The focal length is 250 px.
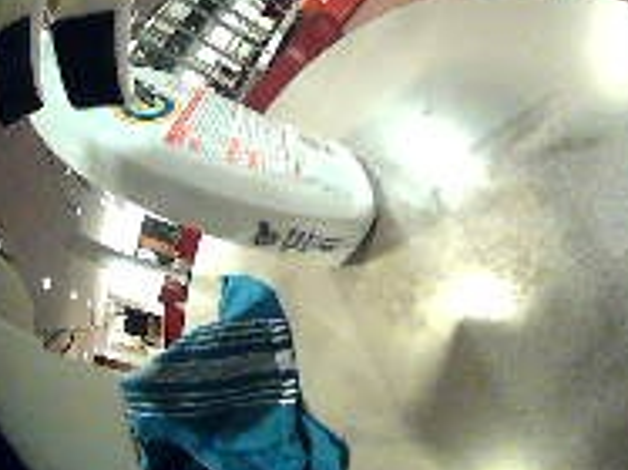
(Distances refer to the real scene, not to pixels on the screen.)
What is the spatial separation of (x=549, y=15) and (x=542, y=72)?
0.149ft

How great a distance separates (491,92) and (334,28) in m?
0.676

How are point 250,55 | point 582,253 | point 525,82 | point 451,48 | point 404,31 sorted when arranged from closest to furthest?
point 582,253 → point 525,82 → point 451,48 → point 404,31 → point 250,55

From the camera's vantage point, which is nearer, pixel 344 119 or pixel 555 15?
pixel 555 15

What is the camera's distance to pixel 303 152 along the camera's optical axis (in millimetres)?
136

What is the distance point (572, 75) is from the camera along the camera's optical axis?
0.055 metres

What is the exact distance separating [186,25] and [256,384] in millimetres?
5773

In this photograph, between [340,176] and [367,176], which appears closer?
[340,176]

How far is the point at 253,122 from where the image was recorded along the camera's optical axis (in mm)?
129

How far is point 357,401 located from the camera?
133 mm

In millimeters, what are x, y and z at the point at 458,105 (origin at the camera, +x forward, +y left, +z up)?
(110, -77, 69)

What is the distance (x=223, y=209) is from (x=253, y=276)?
20.1 centimetres

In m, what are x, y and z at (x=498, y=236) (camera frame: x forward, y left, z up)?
(0.084, -0.072, -0.004)

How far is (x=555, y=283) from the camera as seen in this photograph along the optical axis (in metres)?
0.062

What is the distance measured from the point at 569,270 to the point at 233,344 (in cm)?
20.8

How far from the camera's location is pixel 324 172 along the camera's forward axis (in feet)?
0.440

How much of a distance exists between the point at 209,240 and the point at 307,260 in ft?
1.729

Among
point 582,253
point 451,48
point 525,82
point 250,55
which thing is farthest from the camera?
point 250,55

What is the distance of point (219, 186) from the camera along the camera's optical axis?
0.103 meters

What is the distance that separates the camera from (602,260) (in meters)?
0.048

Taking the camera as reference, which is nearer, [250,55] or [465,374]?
[465,374]

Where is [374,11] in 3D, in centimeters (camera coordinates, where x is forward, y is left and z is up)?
(192.1, -48.2, 228.2)

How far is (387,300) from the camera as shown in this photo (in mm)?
129
